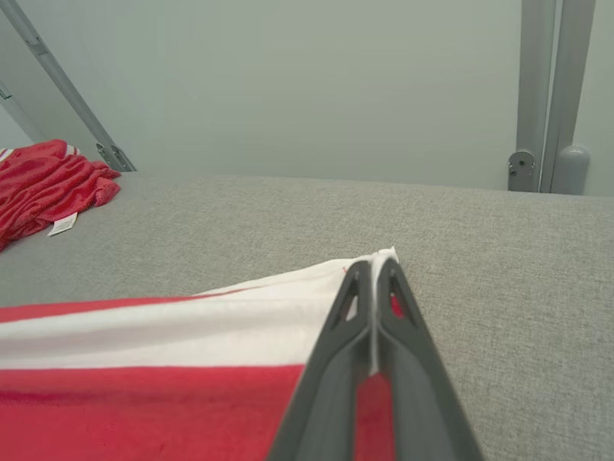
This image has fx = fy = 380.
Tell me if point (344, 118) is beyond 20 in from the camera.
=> yes
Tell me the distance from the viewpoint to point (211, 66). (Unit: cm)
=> About 69.7 cm.
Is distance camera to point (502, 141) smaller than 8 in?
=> no
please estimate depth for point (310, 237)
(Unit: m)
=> Close to 0.292 m.
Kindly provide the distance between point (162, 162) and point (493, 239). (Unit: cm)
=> Looks like 91.3 cm.
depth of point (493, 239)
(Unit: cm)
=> 23.7 cm from the camera.
